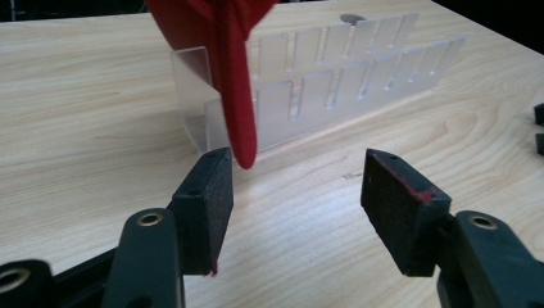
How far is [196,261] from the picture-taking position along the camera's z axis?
78mm

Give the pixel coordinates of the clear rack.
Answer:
[334,82]

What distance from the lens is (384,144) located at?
12.27 inches

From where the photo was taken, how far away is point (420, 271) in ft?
0.257

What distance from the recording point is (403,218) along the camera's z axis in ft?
0.259

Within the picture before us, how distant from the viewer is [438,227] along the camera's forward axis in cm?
7.3

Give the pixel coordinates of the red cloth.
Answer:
(232, 77)

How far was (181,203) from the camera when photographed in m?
0.072

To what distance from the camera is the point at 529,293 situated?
4.8cm
